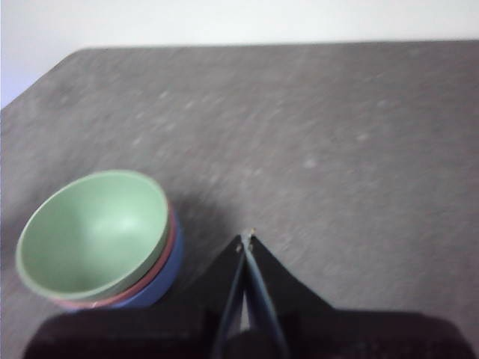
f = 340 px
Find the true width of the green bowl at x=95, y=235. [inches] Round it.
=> roughly 6 in
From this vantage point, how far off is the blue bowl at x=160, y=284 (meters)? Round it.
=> roughly 0.36 m
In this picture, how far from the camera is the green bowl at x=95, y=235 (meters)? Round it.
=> roughly 0.42 m
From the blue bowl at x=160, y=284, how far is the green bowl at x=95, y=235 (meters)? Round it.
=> roughly 0.12 m
